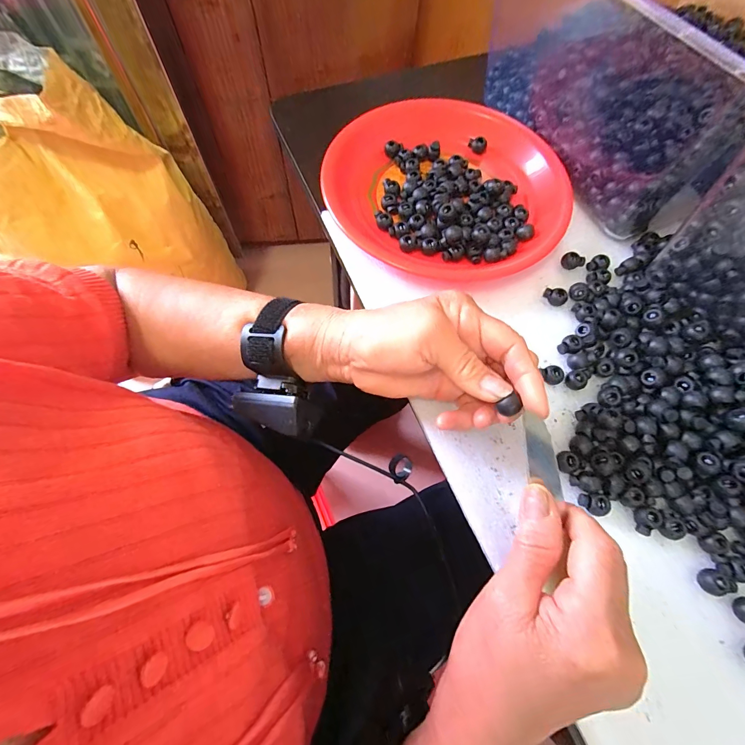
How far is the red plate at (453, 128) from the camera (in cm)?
35.6
